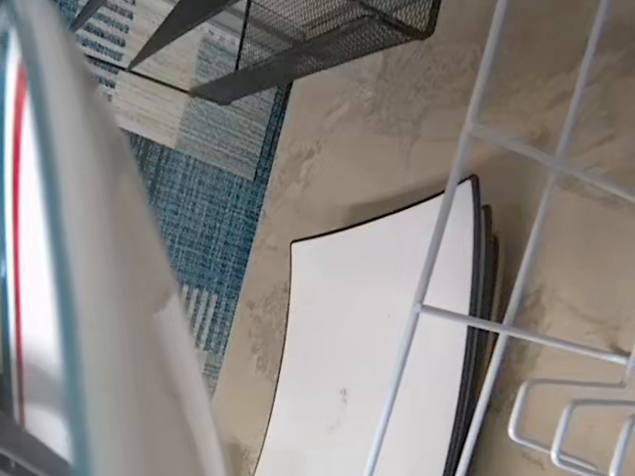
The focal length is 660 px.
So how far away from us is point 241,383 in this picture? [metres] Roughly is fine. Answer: 0.70
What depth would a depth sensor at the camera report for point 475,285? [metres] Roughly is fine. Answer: 0.40
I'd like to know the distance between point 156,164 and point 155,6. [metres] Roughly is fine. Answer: 0.17
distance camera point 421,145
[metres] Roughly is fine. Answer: 0.56
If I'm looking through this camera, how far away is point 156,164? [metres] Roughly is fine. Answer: 0.79
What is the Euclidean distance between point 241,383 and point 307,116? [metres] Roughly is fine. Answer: 0.28
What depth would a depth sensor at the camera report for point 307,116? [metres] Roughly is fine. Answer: 0.74
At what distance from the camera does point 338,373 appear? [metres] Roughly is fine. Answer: 0.50
